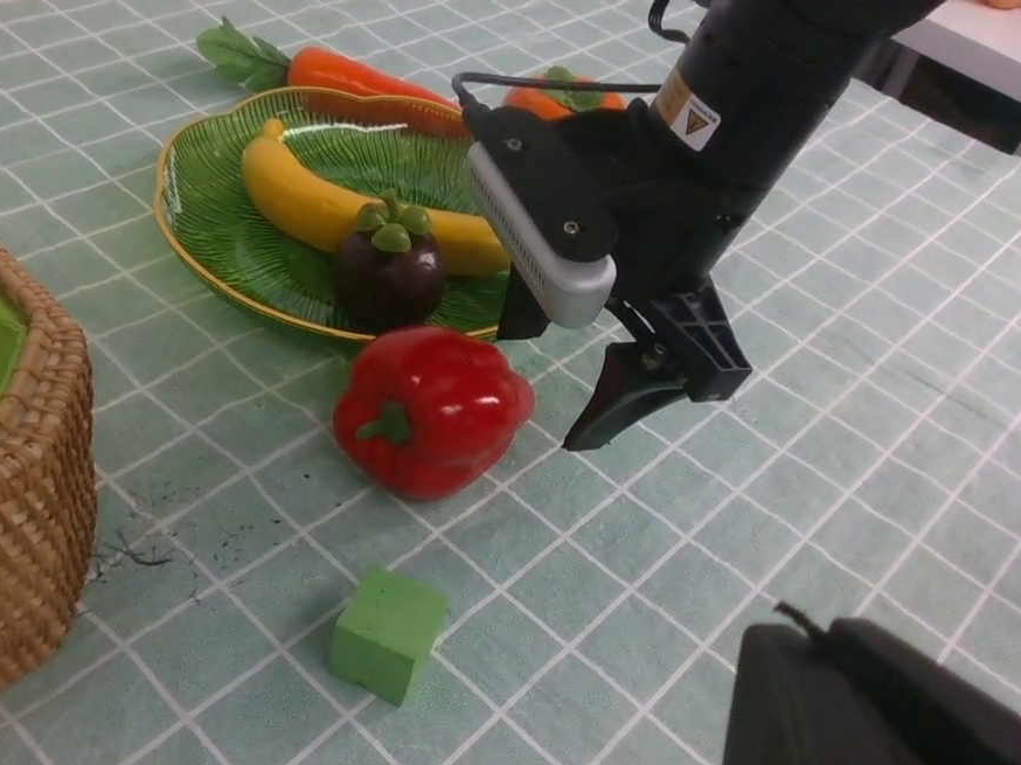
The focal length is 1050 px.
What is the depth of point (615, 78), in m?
0.88
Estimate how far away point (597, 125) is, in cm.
40.8
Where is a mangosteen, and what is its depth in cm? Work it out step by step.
Position in the image: (390, 269)
Edges: (333, 274), (438, 249)
Size in pixels = √((438 − 333)² + (274 − 249)²) = 108 px
Real size ≈ 5.8 cm
Depth = focal length × real size / size in pixels = 1050 × 5.8 / 108 = 56.4 cm
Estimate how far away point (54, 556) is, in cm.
36.6
